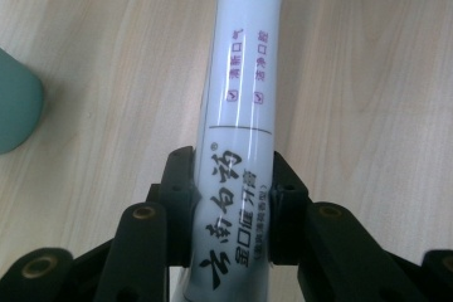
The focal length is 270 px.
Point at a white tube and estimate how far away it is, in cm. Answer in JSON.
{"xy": [227, 274], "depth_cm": 7.6}
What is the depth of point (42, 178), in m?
0.176
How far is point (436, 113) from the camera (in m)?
0.155
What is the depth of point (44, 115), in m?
0.182
